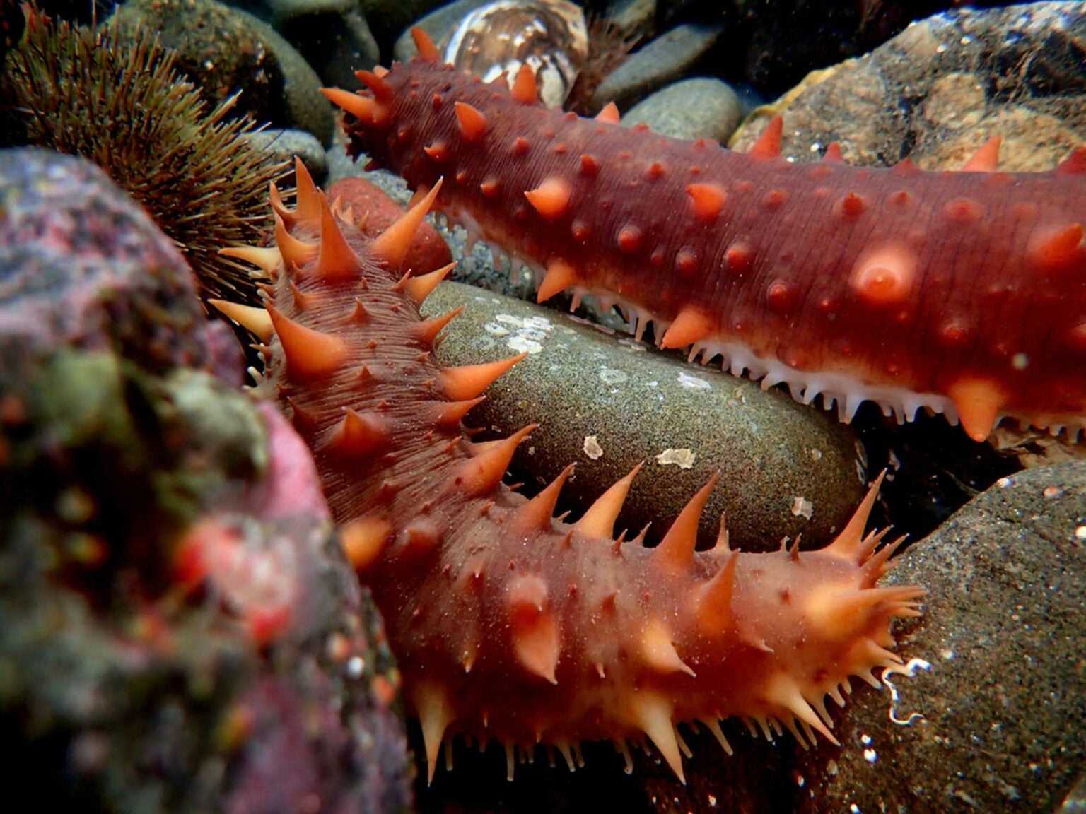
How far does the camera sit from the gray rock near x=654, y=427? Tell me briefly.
25.7 cm, roughly.
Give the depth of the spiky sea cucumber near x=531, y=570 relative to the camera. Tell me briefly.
Estimated at 18.9 cm.
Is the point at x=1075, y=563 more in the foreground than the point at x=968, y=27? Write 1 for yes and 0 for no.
1
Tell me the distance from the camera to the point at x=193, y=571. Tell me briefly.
Looks like 9.2 cm.
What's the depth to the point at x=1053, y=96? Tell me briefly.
Roughly 33.3 cm from the viewpoint.
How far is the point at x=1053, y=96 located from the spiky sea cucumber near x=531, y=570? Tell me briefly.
They're about 32.1 cm apart.
